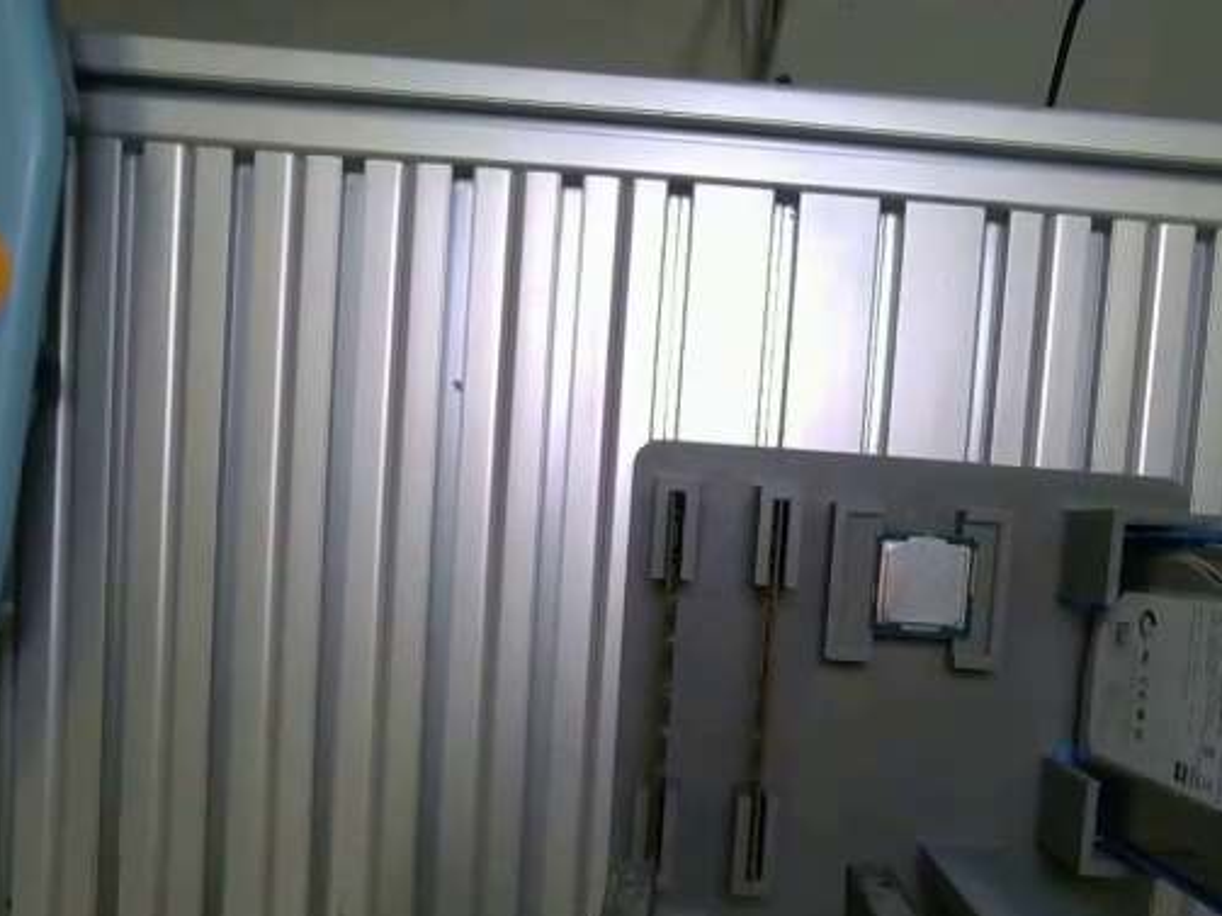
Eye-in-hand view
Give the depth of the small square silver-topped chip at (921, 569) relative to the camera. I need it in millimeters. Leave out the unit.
339
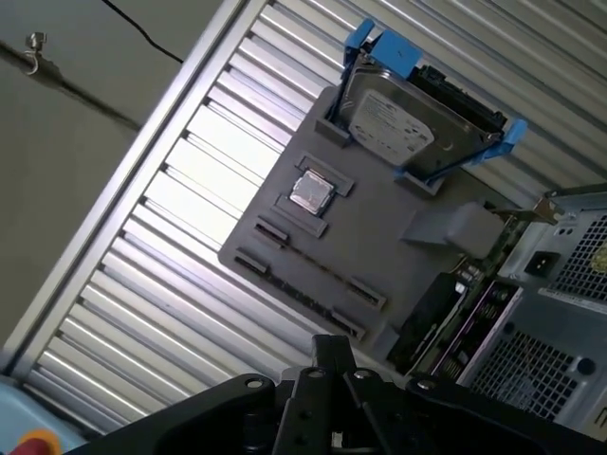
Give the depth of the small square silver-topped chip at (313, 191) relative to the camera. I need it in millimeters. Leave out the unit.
354
